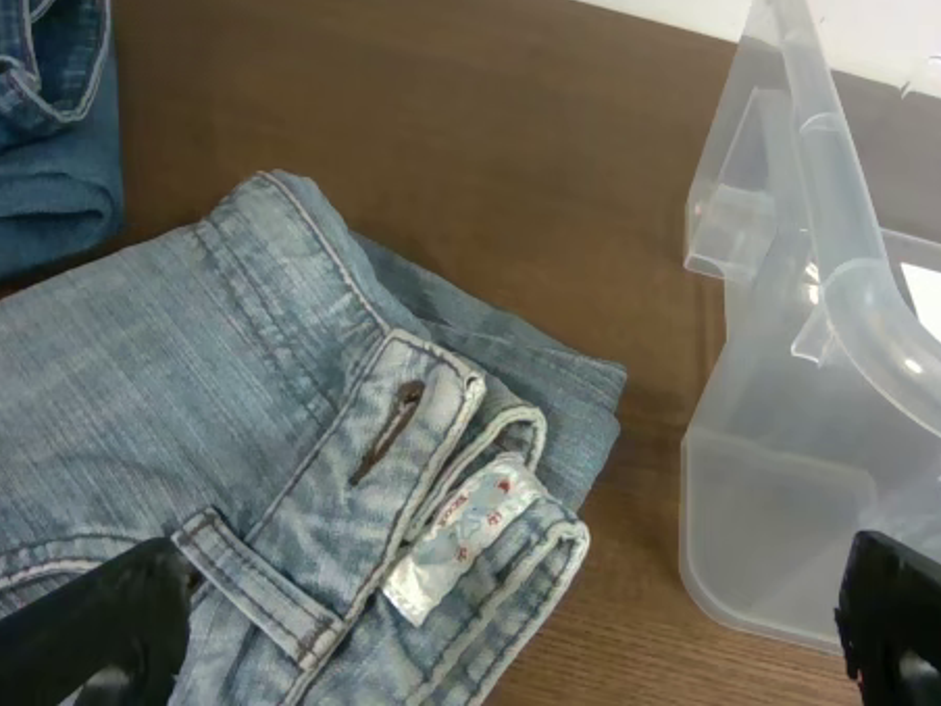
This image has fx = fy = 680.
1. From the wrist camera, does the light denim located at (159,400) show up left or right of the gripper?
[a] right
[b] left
b
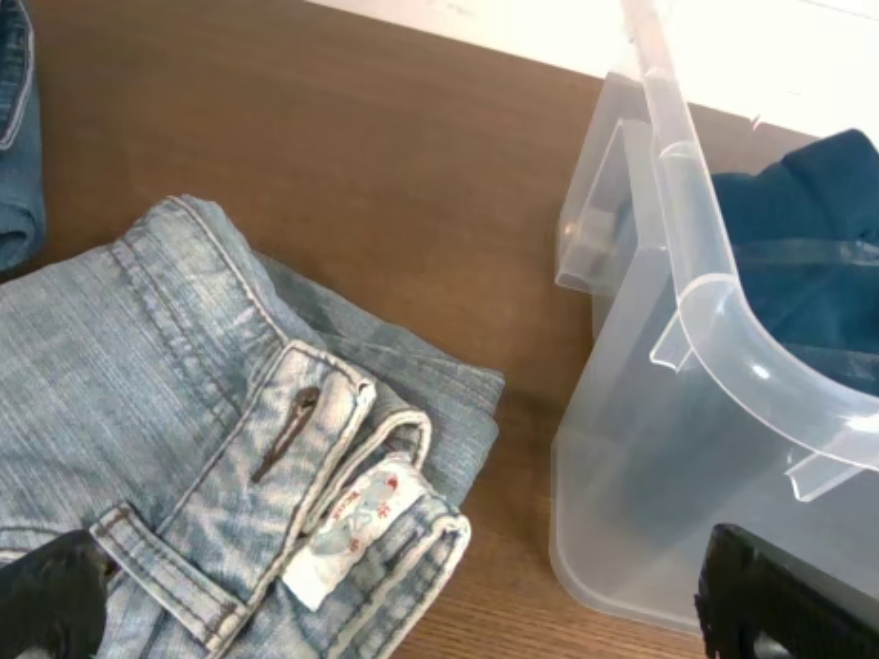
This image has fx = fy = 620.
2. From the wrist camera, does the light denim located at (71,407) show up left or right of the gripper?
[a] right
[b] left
b
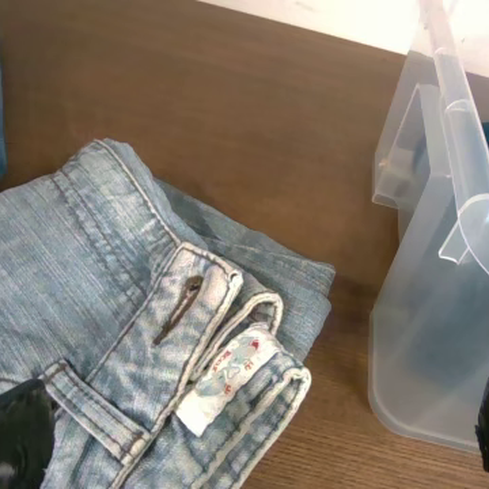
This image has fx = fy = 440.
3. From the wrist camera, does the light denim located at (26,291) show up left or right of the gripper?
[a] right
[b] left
b
